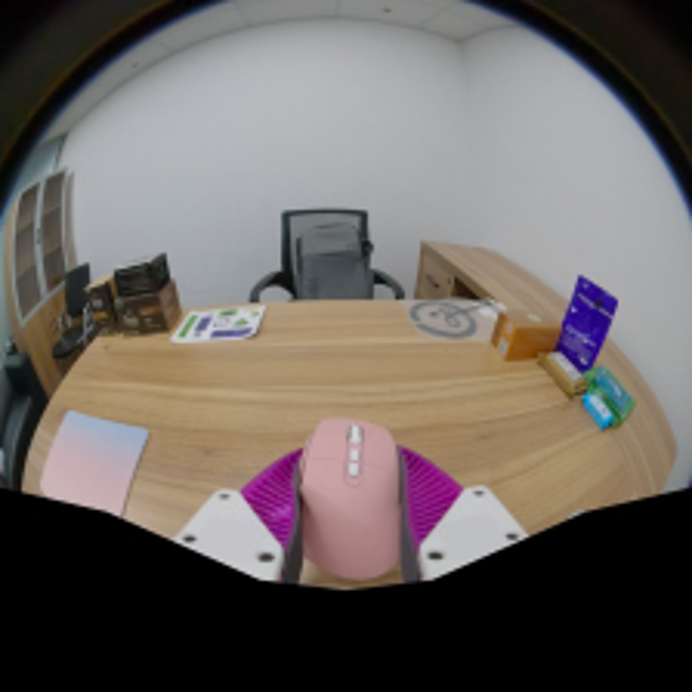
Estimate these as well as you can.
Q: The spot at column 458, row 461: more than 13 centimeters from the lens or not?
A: Yes.
